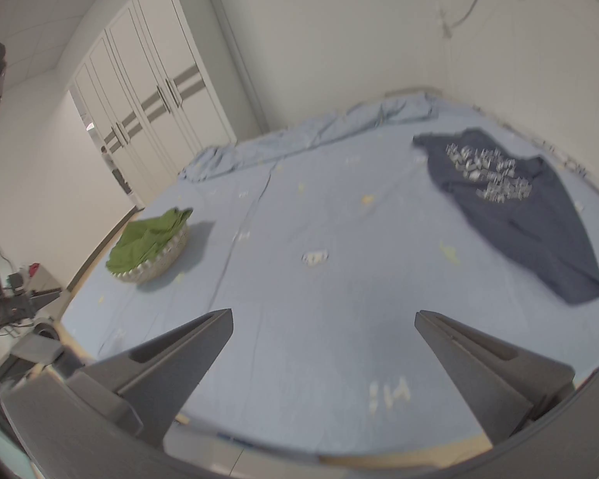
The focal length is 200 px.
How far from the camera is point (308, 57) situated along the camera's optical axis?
1.252 meters

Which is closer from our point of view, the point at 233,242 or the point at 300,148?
the point at 233,242

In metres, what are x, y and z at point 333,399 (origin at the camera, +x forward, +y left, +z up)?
(0.201, -0.034, -0.188)

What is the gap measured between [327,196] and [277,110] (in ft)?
5.204

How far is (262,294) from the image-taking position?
0.351m

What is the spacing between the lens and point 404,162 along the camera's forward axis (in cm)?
50.5

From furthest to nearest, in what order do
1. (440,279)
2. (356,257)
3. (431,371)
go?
(356,257)
(440,279)
(431,371)

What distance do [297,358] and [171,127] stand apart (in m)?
1.882

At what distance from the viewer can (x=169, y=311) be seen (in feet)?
1.286

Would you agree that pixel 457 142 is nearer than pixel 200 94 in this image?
Yes

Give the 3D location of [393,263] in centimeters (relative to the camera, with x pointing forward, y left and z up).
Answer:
(30.3, -15.1, -4.1)

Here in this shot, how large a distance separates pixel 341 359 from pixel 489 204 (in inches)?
14.58

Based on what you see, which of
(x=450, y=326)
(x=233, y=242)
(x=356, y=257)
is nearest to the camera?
(x=450, y=326)

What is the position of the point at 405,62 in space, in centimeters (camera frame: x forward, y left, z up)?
(113.1, -85.1, 144.8)

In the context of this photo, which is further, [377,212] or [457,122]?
[457,122]

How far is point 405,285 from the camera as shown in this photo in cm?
27.0

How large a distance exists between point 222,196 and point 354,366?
2.329 feet

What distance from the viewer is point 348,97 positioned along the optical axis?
4.757 ft

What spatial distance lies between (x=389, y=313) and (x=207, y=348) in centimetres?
24.4

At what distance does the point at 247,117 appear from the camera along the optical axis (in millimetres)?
1554

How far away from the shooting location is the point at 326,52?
1.200 metres

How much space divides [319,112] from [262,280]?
1.736 m

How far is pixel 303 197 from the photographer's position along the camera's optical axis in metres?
0.543
